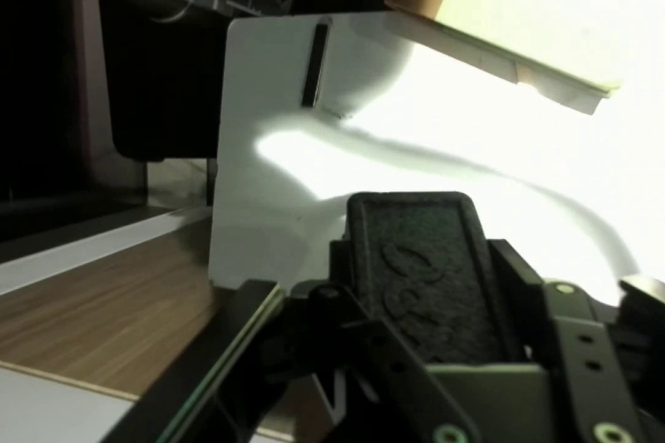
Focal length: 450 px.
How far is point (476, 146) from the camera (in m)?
0.287
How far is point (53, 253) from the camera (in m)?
0.900
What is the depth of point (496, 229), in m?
0.284
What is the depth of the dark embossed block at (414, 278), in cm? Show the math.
Physical size ≈ 4.8 cm
Edge pixels: (348, 283), (493, 274)
Apparent size = √((493 − 348)² + (283 − 274)²) = 145 px
Distance = focal length × physical size ÷ apparent size = 450 × 4.8 ÷ 145 = 14.9 cm
